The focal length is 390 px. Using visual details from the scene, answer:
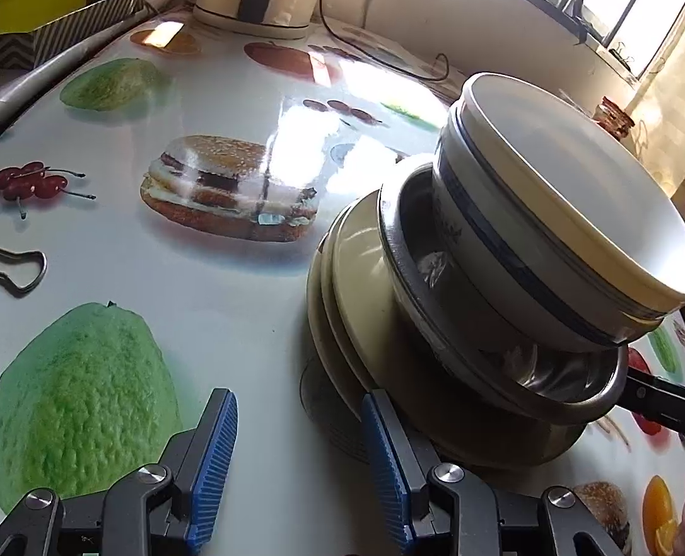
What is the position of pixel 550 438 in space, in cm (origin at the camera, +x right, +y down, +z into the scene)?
(8.5, 6.2, 13.0)

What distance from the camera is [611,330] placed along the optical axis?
3.62 inches

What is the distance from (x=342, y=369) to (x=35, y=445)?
0.367ft

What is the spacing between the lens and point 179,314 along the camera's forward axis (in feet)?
0.463

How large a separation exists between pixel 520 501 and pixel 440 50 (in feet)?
2.382

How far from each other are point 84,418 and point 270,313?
85 mm

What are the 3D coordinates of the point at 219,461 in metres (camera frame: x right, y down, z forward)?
(-0.031, 0.048, 0.089)

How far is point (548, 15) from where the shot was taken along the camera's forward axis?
532mm

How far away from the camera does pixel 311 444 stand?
0.428 ft

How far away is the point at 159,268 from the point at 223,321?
1.45 inches

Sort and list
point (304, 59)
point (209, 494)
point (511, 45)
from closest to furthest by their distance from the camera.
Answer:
point (209, 494), point (304, 59), point (511, 45)

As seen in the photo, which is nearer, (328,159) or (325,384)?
(325,384)

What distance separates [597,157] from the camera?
12.6 cm

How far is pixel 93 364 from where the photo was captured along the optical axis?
11.5 cm

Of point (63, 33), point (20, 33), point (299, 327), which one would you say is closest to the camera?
point (299, 327)

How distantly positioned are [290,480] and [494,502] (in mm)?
76

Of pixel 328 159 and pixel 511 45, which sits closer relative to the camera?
pixel 328 159

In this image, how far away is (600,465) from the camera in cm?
17.7

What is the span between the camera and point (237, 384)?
0.134 m

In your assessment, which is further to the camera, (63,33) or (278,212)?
(63,33)

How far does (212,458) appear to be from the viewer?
0.081 metres

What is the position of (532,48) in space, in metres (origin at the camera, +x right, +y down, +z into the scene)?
(0.378, -0.444, 0.589)
